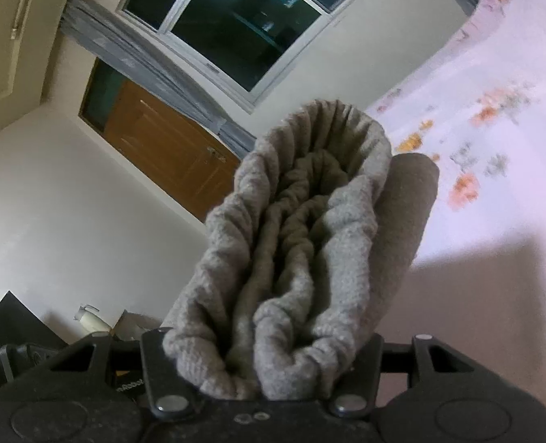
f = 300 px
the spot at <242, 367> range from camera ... 0.2 ft.
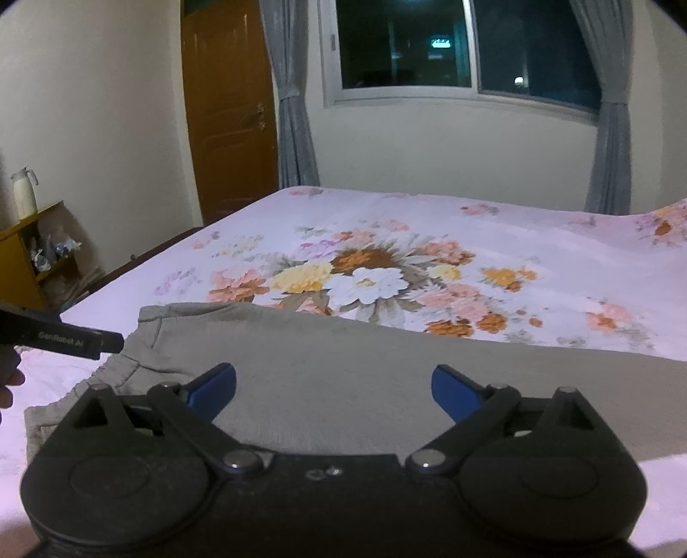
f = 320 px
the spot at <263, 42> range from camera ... 5.1 ft.
